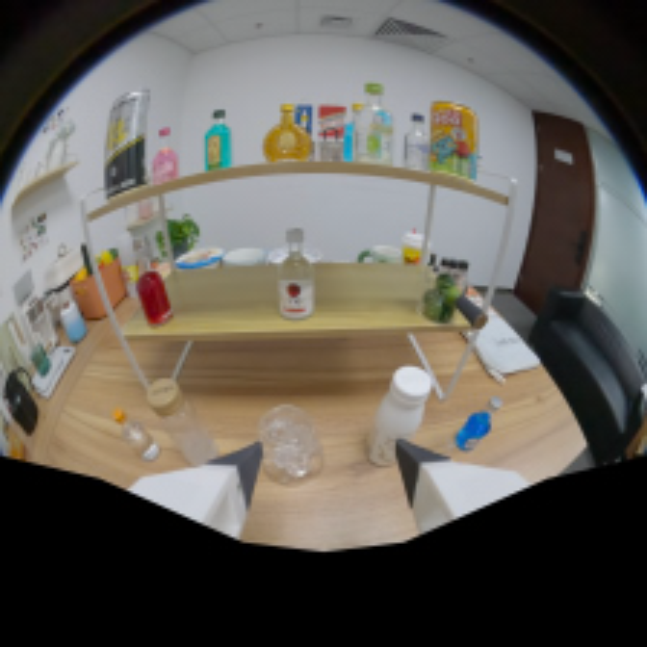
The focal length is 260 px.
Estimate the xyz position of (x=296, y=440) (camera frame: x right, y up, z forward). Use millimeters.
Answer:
(-32, -132, 267)

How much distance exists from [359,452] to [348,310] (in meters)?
0.192

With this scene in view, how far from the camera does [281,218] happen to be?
6.244 ft

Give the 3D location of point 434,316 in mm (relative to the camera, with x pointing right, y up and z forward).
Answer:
(133, 11, 283)

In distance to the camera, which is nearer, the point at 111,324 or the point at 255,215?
the point at 111,324

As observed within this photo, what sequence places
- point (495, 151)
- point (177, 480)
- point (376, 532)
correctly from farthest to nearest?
point (495, 151) > point (376, 532) > point (177, 480)

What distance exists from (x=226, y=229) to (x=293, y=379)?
189.1 centimetres

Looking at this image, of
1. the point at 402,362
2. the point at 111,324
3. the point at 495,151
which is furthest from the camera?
the point at 495,151

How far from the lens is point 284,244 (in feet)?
6.673

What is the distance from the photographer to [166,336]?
26.2cm

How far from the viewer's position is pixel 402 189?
1808mm

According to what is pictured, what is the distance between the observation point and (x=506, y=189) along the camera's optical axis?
175.5 centimetres

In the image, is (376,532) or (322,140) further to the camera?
(322,140)

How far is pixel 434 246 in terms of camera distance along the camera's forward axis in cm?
212.4

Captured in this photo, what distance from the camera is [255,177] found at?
5.525 ft

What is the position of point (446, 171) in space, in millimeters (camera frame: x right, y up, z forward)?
(123, 155, 196)

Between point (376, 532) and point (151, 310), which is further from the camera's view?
point (151, 310)

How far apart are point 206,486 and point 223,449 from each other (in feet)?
0.921

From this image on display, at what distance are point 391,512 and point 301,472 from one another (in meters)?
0.124

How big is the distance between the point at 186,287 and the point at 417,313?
34.6cm

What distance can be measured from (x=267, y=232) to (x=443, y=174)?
6.478ft

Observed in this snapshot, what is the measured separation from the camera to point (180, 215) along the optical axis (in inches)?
67.93

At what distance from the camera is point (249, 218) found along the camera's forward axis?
1.872 metres
